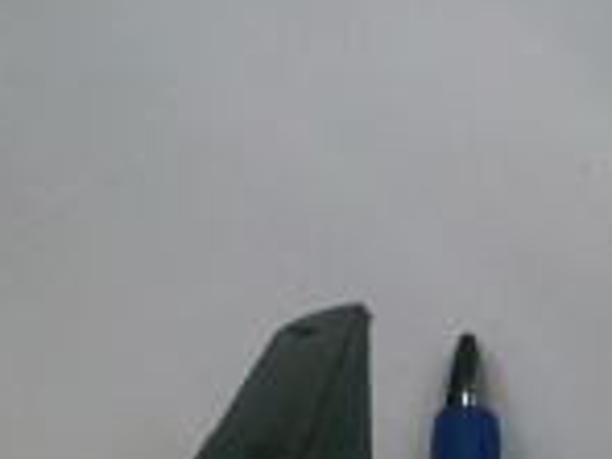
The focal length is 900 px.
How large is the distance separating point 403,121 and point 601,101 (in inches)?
1.74

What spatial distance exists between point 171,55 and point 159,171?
3.7cm

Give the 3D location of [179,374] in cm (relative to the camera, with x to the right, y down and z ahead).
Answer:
(-2.2, 2.7, 16.8)

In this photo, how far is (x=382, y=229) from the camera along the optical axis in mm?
182

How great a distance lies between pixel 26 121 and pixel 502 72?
0.352 feet

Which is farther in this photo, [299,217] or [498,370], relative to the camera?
[299,217]

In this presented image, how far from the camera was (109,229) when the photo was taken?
193 millimetres

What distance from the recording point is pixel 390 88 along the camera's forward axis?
0.680 ft

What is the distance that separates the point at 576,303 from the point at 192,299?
74mm

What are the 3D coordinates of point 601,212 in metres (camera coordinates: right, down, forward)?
(0.060, -0.004, 0.176)

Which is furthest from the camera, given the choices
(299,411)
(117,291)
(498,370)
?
(117,291)

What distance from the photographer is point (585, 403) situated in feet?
0.493

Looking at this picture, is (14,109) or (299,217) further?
(14,109)

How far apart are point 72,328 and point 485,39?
11.3cm

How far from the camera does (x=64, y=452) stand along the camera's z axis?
6.37 inches

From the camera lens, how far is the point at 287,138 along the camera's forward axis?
0.663 feet

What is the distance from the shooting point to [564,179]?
18.3 centimetres

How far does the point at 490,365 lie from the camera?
0.520 ft

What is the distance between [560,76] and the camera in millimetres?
202

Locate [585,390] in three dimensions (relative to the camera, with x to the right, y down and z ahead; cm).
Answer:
(4.9, 2.8, 15.2)

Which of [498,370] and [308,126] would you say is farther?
[308,126]

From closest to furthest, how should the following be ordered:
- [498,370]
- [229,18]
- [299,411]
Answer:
[299,411]
[498,370]
[229,18]

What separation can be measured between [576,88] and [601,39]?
0.018 m
